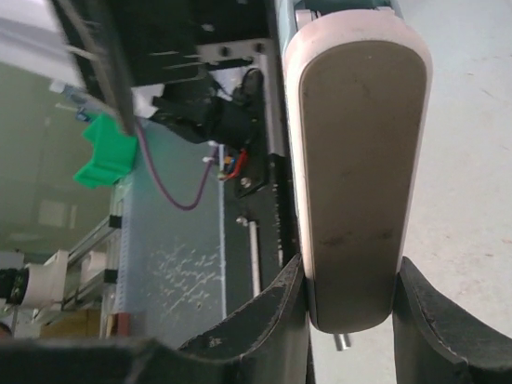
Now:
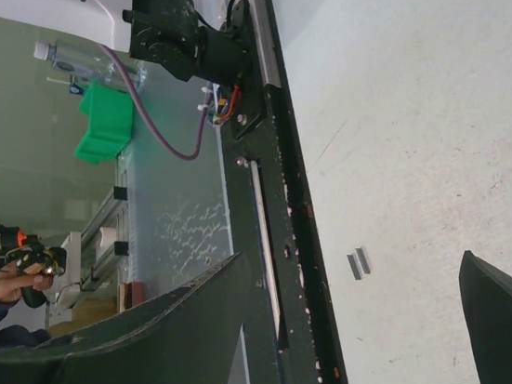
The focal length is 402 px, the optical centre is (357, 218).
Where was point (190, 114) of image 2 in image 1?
[195, 161]
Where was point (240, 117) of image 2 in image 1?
[244, 180]
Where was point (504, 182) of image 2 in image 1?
[469, 291]
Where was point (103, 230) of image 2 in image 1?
[93, 253]
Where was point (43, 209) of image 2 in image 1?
[24, 215]
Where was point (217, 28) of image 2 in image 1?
[230, 93]
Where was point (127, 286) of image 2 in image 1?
[114, 316]
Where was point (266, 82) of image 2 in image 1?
[271, 151]
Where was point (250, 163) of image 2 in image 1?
[249, 223]
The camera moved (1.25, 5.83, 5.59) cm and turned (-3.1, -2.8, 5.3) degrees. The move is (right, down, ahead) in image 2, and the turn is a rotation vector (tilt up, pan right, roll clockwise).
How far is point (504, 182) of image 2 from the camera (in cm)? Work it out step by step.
Match in image 1: (469, 291)
Lens distortion: small
With the camera's turn undone = (469, 291) rotated by (3.1, 2.8, -5.3) degrees = (495, 258)
Shift in y = 258 - 182 = 76 px
Pixels from centre = 258 - 218 = 40 px
Depth = (focal length * move down - pixels from centre * move ahead) / shift = (402 * 5.83 - 40 * 5.59) / 76 = (2343.66 - 223.6) / 76 = 2120.06 / 76 = 27.9 cm
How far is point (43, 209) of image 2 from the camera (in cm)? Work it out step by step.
Match in image 1: (24, 215)
Lens distortion: small
With the camera's turn undone = (24, 215) rotated by (3.1, 2.8, -5.3) degrees = (56, 223)
Shift in y = 223 - 209 = 14 px
Pixels from centre = 223 - 218 = 5 px
Depth = (focal length * move down - pixels from centre * move ahead) / shift = (402 * 5.83 - 5 * 5.59) / 14 = (2343.66 - 27.95) / 14 = 2315.71 / 14 = 165.4 cm
